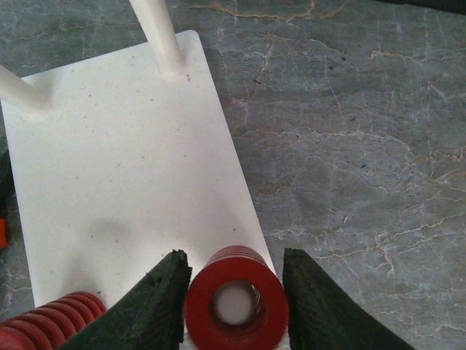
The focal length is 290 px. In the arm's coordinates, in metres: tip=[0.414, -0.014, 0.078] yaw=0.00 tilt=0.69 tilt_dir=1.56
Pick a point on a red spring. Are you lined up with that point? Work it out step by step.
Red spring: at (237, 266)
Going straight down, the gripper lands at: (239, 278)
Offset right in the picture ≈ 0.000 m
Offset up in the picture ≈ 0.005 m
Picture right, in the arm's axes = (cos(yaw), sin(yaw)) = (cos(0.00), sin(0.00)) = (1.000, 0.000)
Picture up, in the arm's axes = (-sin(yaw), cos(yaw)) = (0.000, 1.000)
Move = offset right × picture right + offset up × picture up = 0.000 × (1.000, 0.000) + 0.005 × (0.000, 1.000) = (0.000, 0.005) m
Goal = tip + move = (0.414, -0.014) + (0.000, 0.005) = (0.414, -0.009) m
Length of the move = √(0.000² + 0.005²) = 0.005 m
Lined up (within 0.02 m)? 0.005 < 0.02, so yes
